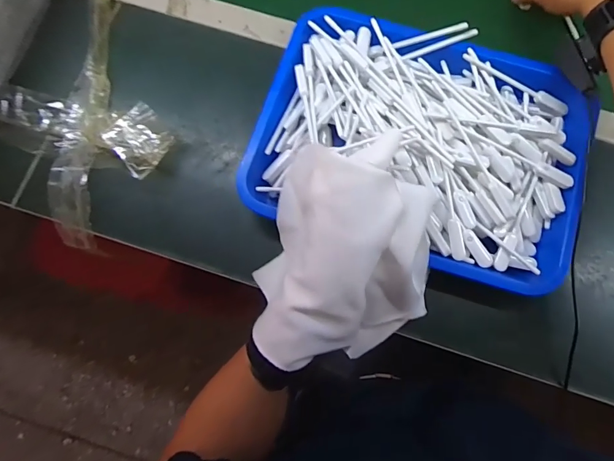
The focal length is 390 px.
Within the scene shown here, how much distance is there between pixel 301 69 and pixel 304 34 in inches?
1.83

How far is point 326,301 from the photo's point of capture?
0.33 metres

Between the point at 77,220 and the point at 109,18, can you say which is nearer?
the point at 77,220

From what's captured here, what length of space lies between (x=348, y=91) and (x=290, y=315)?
252mm

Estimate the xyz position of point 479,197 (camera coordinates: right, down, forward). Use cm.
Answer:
(18.5, -3.5, 40.0)

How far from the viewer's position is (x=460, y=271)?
400mm

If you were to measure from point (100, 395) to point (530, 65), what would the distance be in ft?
4.00

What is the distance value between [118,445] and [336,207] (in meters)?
1.12

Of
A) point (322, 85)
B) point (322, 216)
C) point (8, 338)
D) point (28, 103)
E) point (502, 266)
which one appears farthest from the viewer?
point (8, 338)

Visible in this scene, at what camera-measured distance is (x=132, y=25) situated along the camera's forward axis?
0.57 meters

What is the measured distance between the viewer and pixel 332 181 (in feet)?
1.06

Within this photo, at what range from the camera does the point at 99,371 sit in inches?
45.99

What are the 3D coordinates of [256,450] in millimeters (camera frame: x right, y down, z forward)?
(-46, 212, 396)

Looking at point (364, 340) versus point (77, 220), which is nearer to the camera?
point (364, 340)

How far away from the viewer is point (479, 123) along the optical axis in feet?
1.36

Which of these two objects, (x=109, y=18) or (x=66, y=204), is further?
(x=109, y=18)

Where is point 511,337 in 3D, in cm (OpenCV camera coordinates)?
(23.3, 12.2, 42.1)

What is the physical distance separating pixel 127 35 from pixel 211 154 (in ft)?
0.75

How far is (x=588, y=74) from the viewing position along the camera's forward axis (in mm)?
375

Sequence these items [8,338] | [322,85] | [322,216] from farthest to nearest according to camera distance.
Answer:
[8,338]
[322,85]
[322,216]

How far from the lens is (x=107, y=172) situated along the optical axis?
0.50 metres

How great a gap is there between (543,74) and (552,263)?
0.729 ft

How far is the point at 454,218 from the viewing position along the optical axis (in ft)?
1.33
